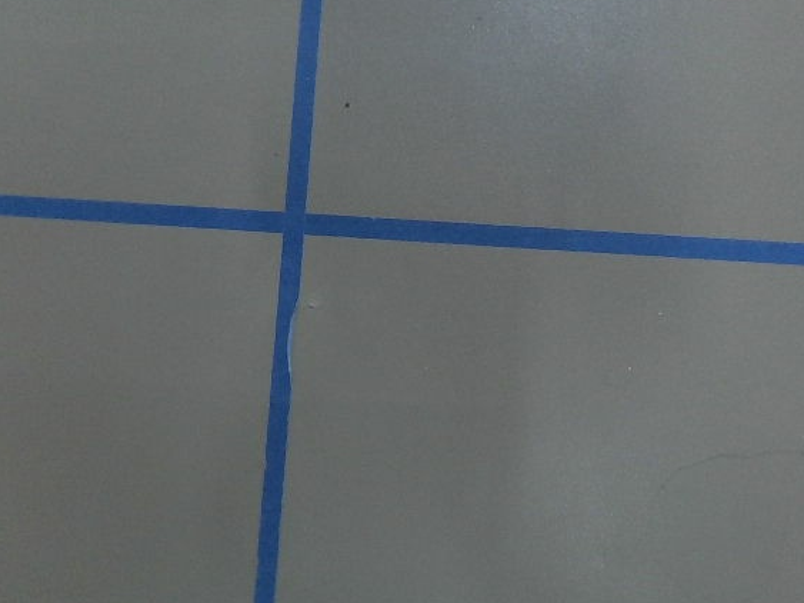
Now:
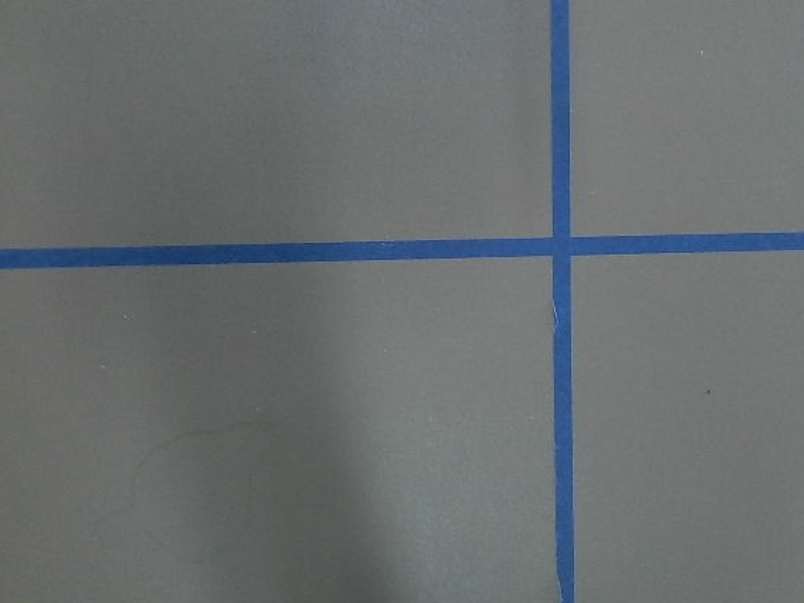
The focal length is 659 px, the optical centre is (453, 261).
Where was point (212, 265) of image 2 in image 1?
[758, 263]
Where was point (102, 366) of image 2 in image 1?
[624, 368]
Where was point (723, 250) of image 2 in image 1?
out of view
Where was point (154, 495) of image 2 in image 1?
[669, 523]
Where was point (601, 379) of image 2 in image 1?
out of view
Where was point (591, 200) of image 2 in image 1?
out of view
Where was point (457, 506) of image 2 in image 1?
out of view
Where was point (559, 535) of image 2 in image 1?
out of view
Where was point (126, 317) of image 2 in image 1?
[657, 315]
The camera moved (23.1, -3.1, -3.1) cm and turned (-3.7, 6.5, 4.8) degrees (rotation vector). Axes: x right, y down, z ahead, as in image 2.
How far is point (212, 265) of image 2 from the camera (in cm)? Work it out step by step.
Same point in image 1: (758, 263)
Lens distortion: small
With the camera's turn undone = (758, 263) rotated by (3.7, -6.5, -4.8) degrees = (670, 200)
Shift in x = 670 − 212 = 458 px
Pixels from centre = 670 − 453 = 217 px
Depth = (focal length × move right − pixels from centre × move ahead) / shift = (659 × 23.1 − 217 × (-3.1)) / 458 = (15222.9 − (-672.7)) / 458 = 15895.6 / 458 = 34.7 cm
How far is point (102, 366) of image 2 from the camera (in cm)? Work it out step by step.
Same point in image 1: (624, 368)
Lens distortion: small
With the camera's turn undone = (624, 368) rotated by (3.7, -6.5, -4.8) degrees = (552, 312)
Shift in x = 552 − 102 = 450 px
Pixels from centre = 552 − 453 = 99 px
Depth = (focal length × move right − pixels from centre × move ahead) / shift = (659 × 23.1 − 99 × (-3.1)) / 450 = (15222.9 − (-306.9)) / 450 = 15529.8 / 450 = 34.5 cm
